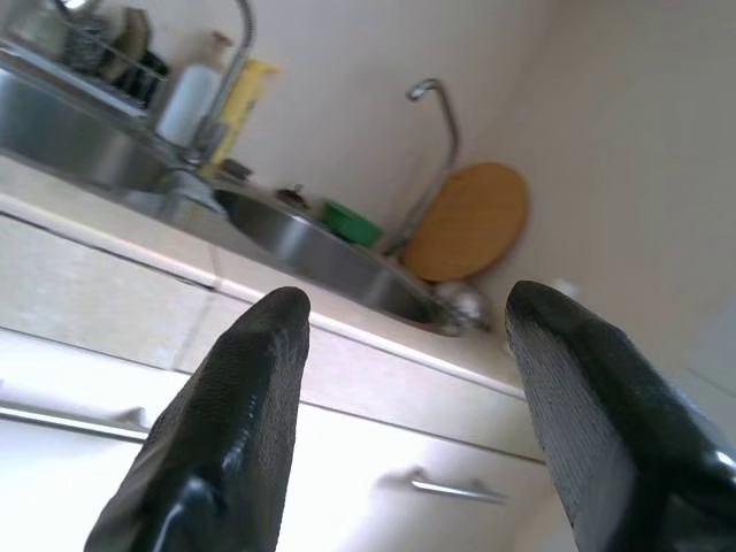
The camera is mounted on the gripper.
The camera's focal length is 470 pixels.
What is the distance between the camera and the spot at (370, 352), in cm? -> That's 40.5 centimetres.
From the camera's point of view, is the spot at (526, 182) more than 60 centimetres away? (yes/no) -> Yes.
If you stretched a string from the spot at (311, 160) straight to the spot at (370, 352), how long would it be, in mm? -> approx 569 millimetres
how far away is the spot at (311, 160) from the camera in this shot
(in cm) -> The spot at (311, 160) sits about 88.9 centimetres away.
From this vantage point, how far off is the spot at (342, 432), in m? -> Depth: 0.432 metres.
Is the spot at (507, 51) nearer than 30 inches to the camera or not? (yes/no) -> No.
